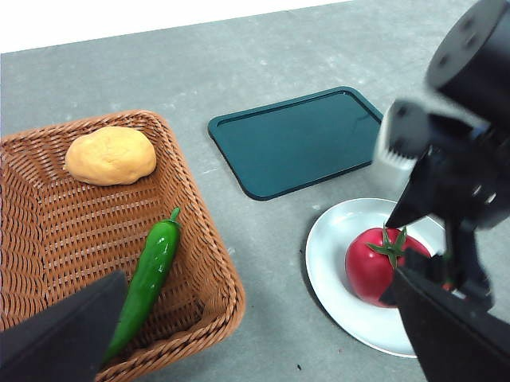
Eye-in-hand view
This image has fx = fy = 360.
With respect to the green pepper at column 147, row 274, does a rightward slide of the gripper in the camera image move it away from it or toward it?
away from it

With a horizontal ruler's zero at the left edge of the photo, which has the larger reading, the green pepper at column 147, row 274 or the tomato at column 374, row 267?
the tomato

